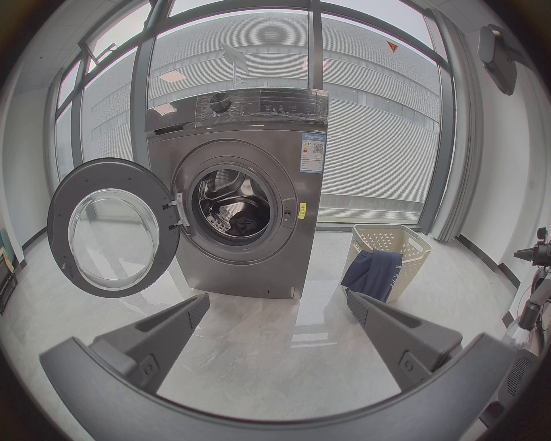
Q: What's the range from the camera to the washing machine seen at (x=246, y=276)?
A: 61.1 centimeters
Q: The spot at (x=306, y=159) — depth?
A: 39.8 centimeters
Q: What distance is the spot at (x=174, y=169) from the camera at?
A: 42.4 centimeters
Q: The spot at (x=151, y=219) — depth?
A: 38.5 centimeters
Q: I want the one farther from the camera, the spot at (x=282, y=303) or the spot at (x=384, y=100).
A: The spot at (x=384, y=100)
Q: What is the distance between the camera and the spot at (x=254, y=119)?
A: 35.0 centimeters
